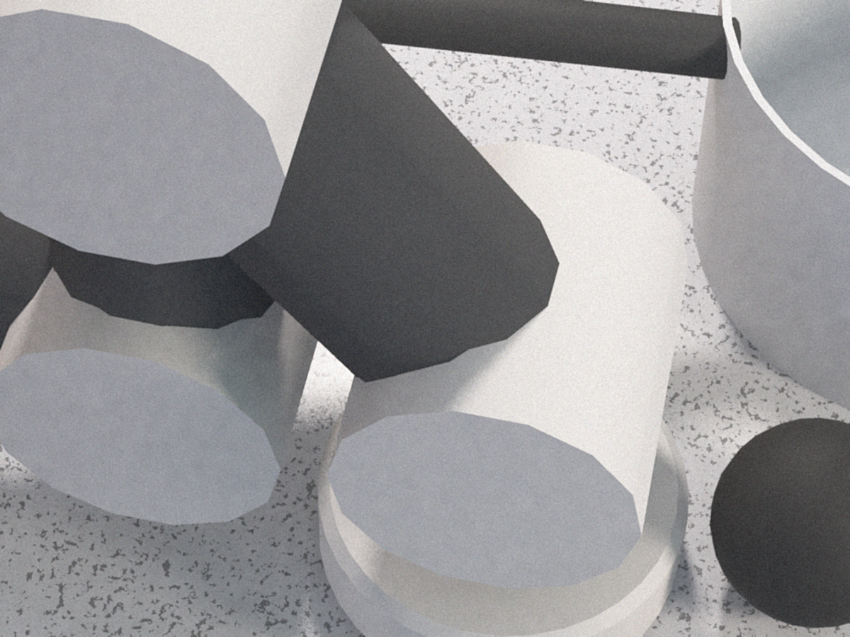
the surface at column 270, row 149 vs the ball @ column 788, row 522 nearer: The surface at column 270, row 149
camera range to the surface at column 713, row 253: 83.2 cm
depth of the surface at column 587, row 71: 90.9 cm
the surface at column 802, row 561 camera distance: 71.2 cm
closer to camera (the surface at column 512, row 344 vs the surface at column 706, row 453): The surface at column 512, row 344
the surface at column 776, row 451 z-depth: 72.5 cm
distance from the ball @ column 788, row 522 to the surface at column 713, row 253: 14.9 cm
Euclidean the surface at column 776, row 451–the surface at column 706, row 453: 7.7 cm
